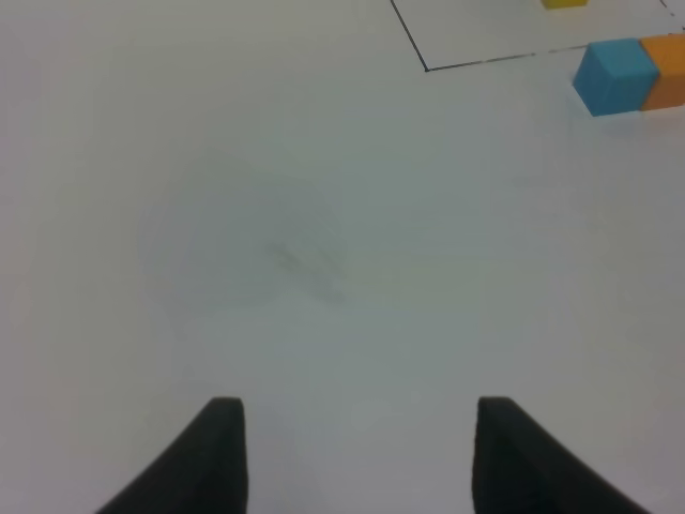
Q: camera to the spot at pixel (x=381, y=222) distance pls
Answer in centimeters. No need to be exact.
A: ~44 cm
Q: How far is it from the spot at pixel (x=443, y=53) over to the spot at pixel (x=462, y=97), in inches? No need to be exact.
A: ~2 in
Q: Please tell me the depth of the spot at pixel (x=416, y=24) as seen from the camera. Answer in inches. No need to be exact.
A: ~22 in
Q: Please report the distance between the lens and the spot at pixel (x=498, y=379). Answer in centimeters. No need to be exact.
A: ~38 cm
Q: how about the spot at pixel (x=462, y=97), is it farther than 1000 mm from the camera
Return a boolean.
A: False
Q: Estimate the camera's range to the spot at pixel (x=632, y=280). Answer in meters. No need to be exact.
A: ~0.42 m
